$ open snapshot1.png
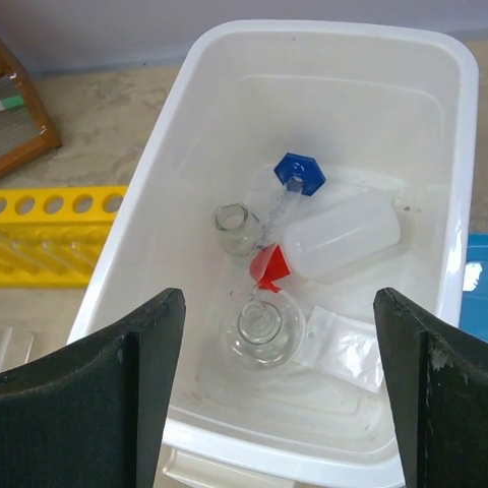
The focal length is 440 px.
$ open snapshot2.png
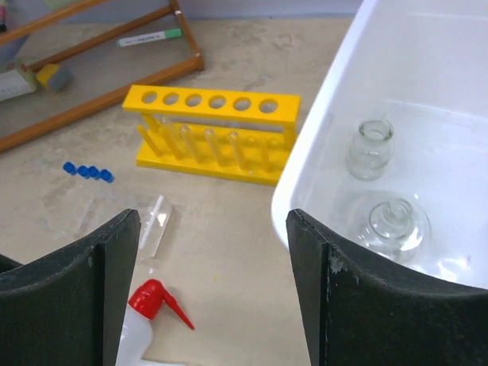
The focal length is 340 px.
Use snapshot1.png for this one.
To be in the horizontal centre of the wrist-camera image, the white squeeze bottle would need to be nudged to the left.
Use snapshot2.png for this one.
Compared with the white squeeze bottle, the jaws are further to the right in the image.
